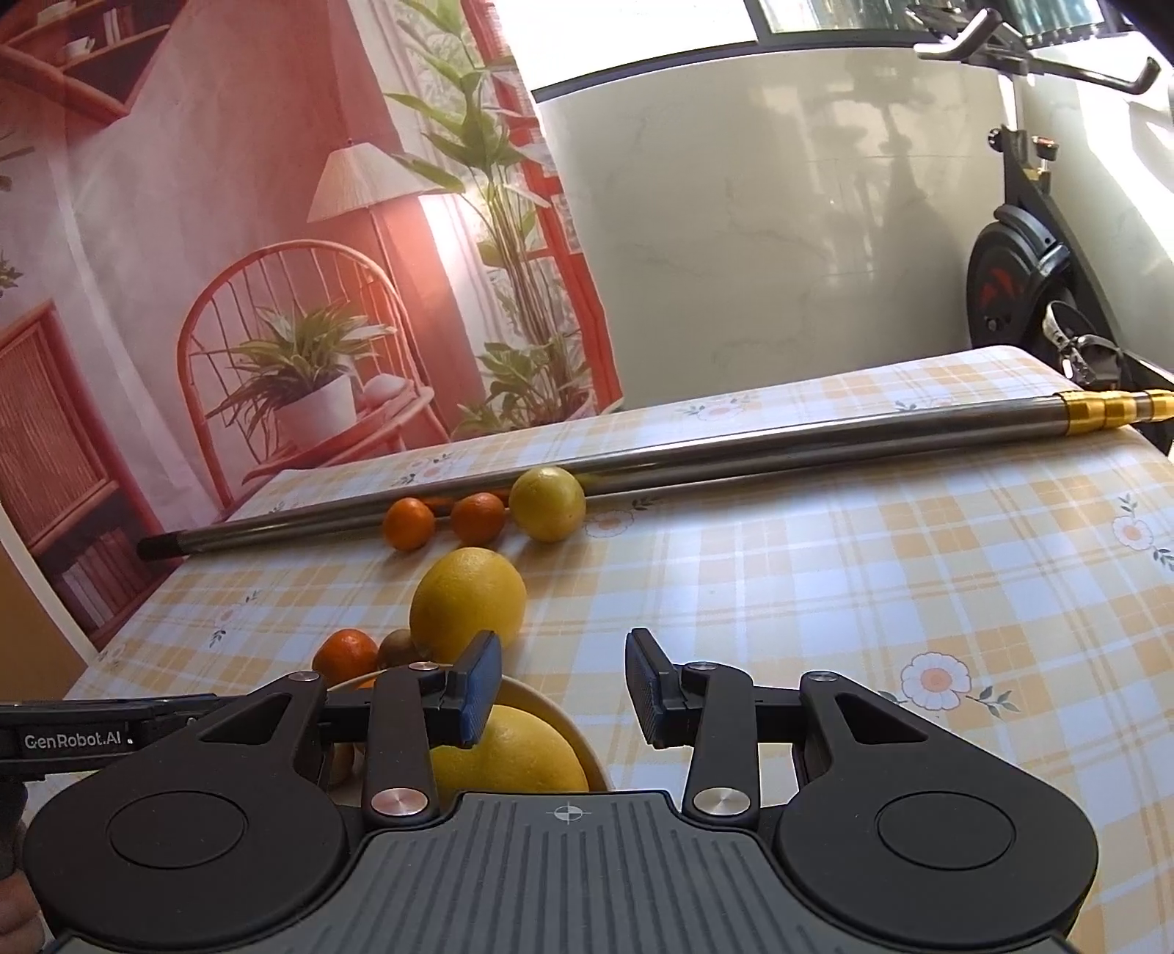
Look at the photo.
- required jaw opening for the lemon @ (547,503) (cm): 5
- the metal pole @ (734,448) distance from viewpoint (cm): 33
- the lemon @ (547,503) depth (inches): 13
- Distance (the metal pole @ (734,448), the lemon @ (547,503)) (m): 0.12
